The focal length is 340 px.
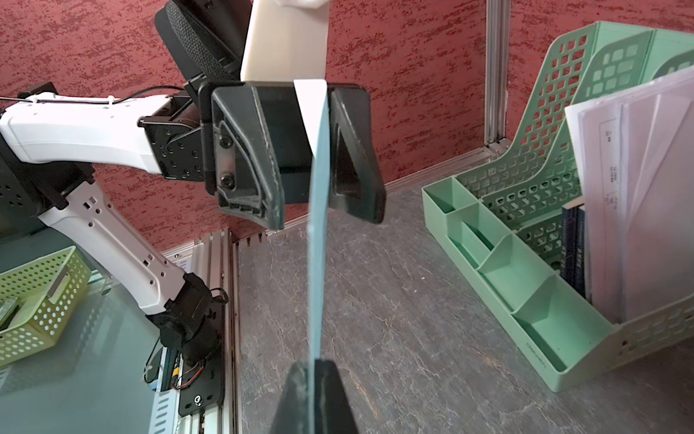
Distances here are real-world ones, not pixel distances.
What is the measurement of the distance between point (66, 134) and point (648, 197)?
1.983 ft

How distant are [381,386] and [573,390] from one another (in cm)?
23.2

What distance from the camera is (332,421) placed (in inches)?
2.98

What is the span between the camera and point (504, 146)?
35.17 inches

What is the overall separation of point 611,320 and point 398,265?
29.8 centimetres

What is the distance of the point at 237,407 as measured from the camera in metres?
0.523

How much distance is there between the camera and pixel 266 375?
549 mm

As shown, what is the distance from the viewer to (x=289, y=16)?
0.558 feet

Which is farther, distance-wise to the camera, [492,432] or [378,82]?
[378,82]

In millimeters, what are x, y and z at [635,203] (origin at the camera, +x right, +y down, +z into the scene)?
(306, -16, 402)

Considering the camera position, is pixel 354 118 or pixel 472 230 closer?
pixel 354 118

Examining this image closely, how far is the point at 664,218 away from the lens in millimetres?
414

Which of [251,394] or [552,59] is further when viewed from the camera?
[552,59]

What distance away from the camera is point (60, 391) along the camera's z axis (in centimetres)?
58.9

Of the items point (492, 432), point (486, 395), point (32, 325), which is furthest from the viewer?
point (32, 325)

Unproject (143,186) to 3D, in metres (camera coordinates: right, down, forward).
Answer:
(-0.460, -0.065, 0.719)

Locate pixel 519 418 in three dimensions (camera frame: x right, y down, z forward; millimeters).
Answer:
(203, 223, 455)

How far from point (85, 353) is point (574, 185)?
3.181 ft

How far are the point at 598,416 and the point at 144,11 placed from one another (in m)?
0.857

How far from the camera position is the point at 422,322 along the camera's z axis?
567 mm

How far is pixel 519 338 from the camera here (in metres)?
0.499

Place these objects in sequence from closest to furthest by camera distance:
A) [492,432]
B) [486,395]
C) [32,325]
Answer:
[492,432], [486,395], [32,325]

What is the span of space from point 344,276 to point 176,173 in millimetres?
424
